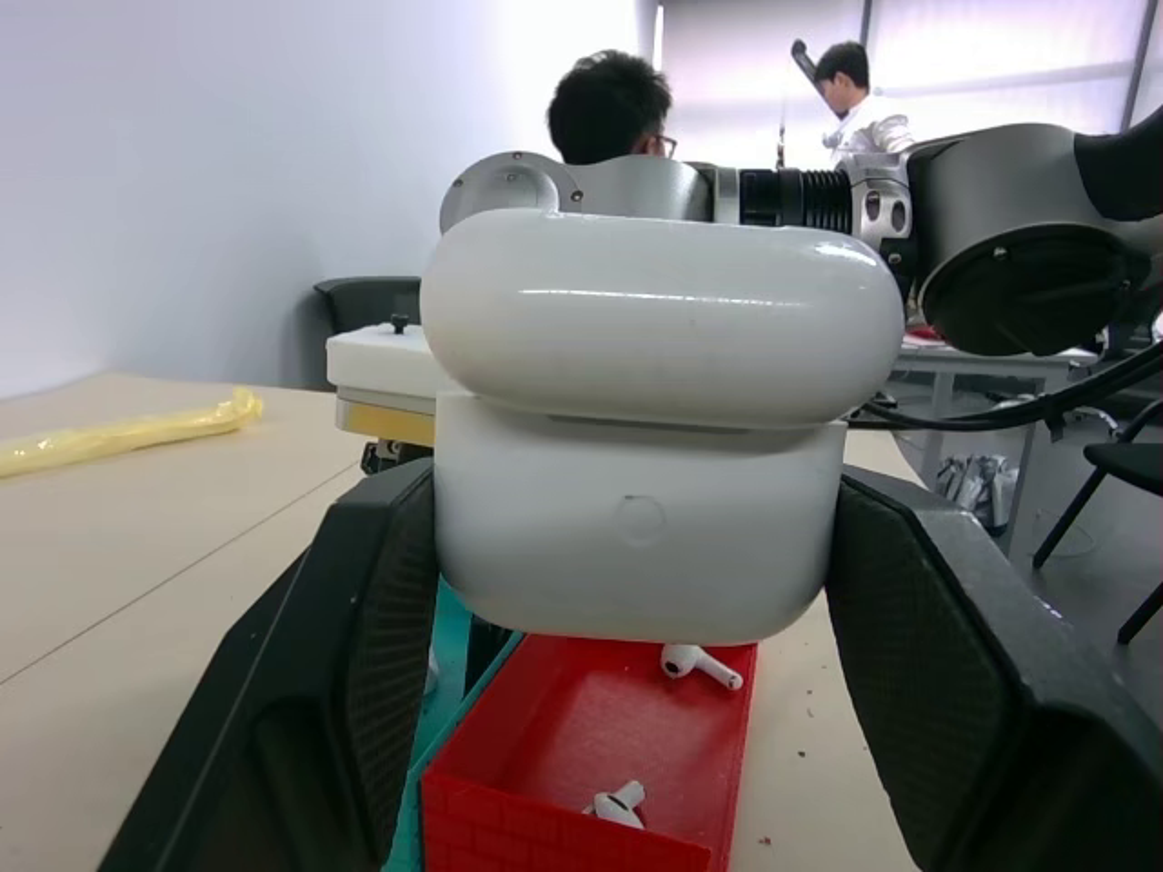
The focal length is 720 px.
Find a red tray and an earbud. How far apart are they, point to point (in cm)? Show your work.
Red tray: at (584, 716), depth: about 30.2 cm
Earbud: at (680, 658), depth: about 32.4 cm
Offset in the image plane: about 4.7 cm
Depth offset = 32.4 - 30.2 = 2.2 cm
Straight-line distance = sqrt(offset in the image plane^2 + depth offset^2) = sqrt(4.7^2 + 2.2^2) = 5.2 cm
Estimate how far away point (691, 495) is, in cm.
8.3
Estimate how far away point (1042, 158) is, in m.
0.24
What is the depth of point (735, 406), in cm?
7.7
